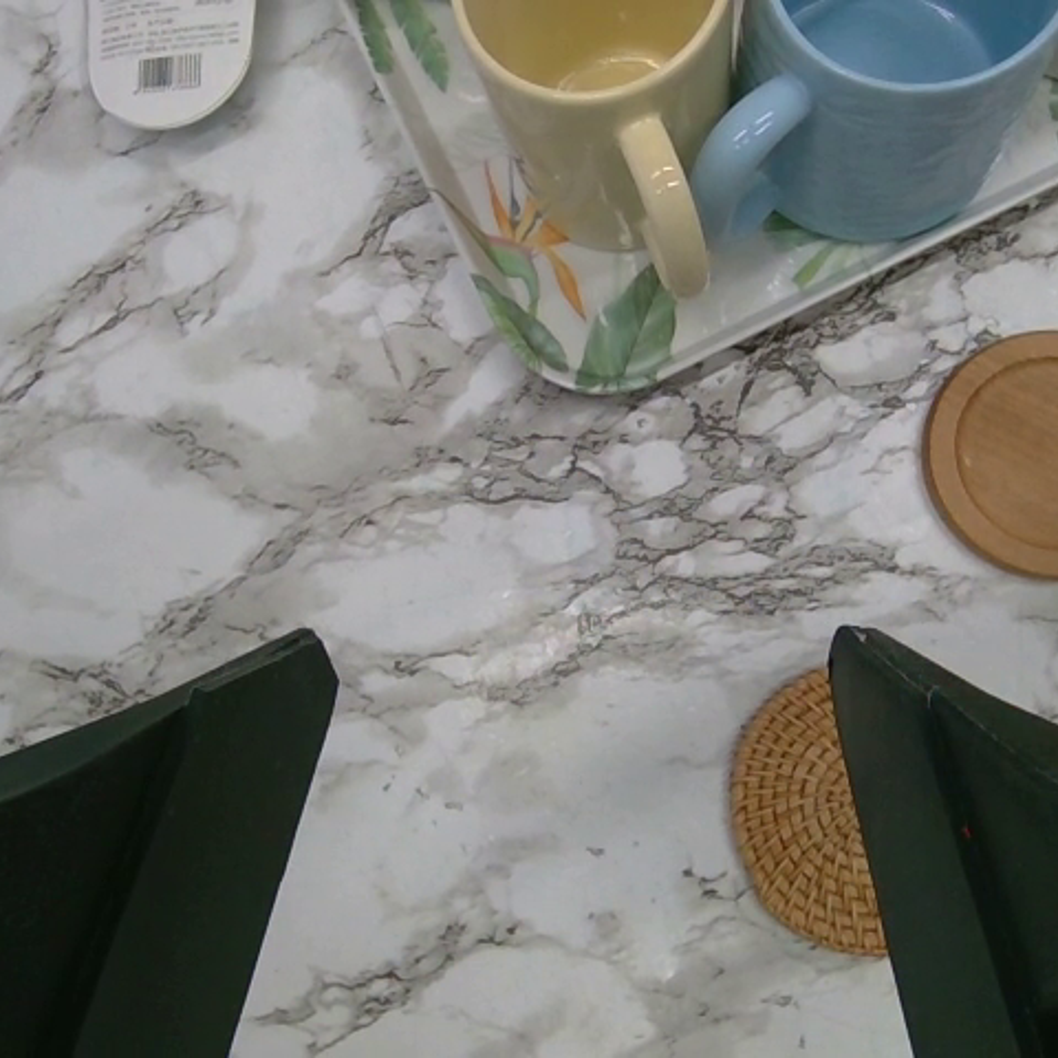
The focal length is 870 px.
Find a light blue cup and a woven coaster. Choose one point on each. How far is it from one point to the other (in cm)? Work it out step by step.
Light blue cup: pixel (873, 115), depth ~ 24.8 cm
Woven coaster: pixel (792, 799), depth ~ 29.7 cm
Gap across the image ~ 21.2 cm
Depth gap = 29.7 - 24.8 = 4.9 cm
Total distance = sqrt(gap across the image**2 + depth gap**2) = sqrt(21.2**2 + 4.9**2) = 21.8 cm
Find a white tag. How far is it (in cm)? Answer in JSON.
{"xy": [168, 60], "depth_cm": 34.1}
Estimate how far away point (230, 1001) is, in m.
0.111
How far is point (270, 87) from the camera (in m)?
0.356
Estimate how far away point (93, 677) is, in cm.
33.1
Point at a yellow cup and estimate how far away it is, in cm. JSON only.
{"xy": [629, 109], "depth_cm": 24.1}
